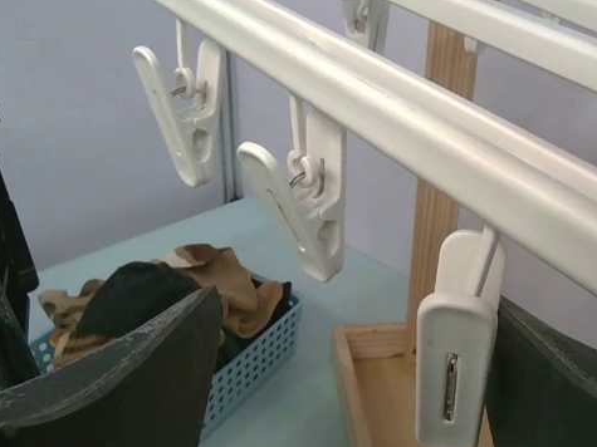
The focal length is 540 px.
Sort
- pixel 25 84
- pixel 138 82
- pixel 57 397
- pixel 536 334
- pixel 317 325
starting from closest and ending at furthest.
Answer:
pixel 57 397, pixel 536 334, pixel 317 325, pixel 25 84, pixel 138 82

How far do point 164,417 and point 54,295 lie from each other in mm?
605

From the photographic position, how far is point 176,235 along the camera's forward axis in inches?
39.14

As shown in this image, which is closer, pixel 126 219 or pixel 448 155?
pixel 448 155

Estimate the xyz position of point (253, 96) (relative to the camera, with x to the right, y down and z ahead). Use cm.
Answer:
(-8.2, -23.6, 102.6)

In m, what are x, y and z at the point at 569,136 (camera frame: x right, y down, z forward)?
(0.313, -0.101, 0.600)

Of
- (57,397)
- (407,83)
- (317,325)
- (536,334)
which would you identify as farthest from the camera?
(317,325)

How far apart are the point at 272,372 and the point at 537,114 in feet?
1.483

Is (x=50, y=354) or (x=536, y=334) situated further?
(x=50, y=354)

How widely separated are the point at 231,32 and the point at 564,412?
5.27 inches

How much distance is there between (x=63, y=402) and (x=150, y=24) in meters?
0.953

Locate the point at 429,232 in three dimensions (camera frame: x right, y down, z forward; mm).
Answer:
(146, 11, 592)

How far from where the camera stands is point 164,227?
1.017 metres

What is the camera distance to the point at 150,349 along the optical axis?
9.9 centimetres

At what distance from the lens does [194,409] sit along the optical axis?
0.124m

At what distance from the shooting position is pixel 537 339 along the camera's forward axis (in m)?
0.099

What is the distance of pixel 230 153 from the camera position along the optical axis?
1.120m

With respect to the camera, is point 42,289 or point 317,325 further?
point 42,289

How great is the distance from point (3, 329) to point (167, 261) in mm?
445

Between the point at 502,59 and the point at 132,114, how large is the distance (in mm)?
629

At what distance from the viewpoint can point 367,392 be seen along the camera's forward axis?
2.127ft

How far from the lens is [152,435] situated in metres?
0.098

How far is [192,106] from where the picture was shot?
217mm
